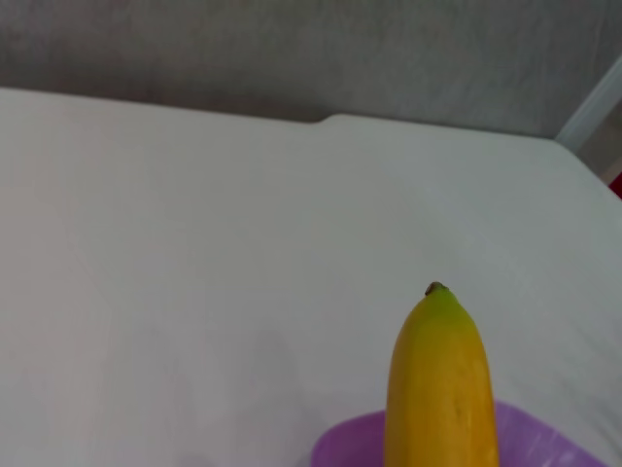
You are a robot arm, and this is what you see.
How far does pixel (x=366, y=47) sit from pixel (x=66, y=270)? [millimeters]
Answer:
~341 mm
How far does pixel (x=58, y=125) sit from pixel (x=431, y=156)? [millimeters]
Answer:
~347 mm
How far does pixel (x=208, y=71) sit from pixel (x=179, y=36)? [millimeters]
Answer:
~42 mm
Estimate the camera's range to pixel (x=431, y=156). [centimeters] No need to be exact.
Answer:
The camera is 59 cm from pixel (x=431, y=156).
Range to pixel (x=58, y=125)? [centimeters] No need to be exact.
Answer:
Roughly 39 cm.
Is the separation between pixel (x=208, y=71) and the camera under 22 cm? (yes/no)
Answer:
No
